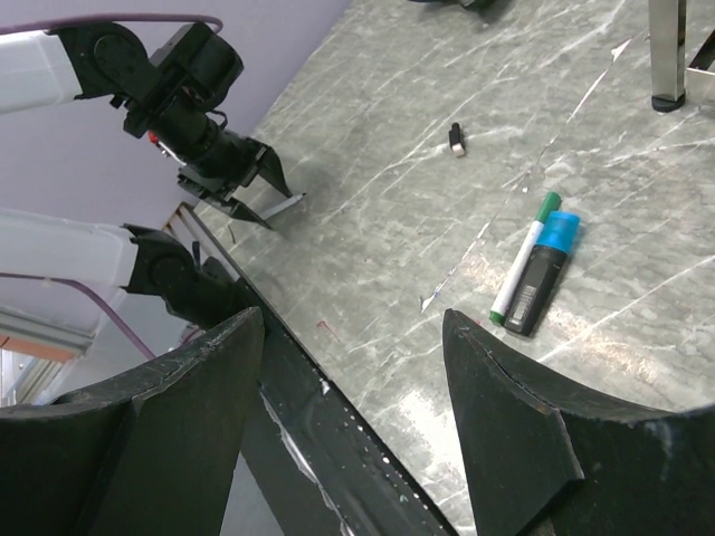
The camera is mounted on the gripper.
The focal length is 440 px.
Judging by depth only, is the spot at pixel column 331, row 180 nearer to the viewer than the spot at pixel column 107, row 289? Return JSON.
=> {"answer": true}
Of the spot at pixel column 317, row 459 and the spot at pixel column 208, row 283, which has the smaller depth? Return JSON.
=> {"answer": "spot at pixel column 317, row 459"}
Is the spot at pixel column 456, row 306 or is the spot at pixel column 183, row 514 the farther one from the camera? Return JSON.
=> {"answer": "spot at pixel column 456, row 306"}
If you stretched a string from the spot at pixel column 208, row 283 straight to the spot at pixel column 456, row 306, how long would it be? [metres] Round it. Return JSON.
=> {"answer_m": 0.31}
In this picture, how far from the camera is the spot at pixel column 659, row 66? [metres] Round it. Return JSON.
=> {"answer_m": 0.33}
The spot at pixel column 317, row 459 to the spot at pixel column 331, row 180, how far? [metres] Round it. Return JSON.
=> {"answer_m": 0.34}
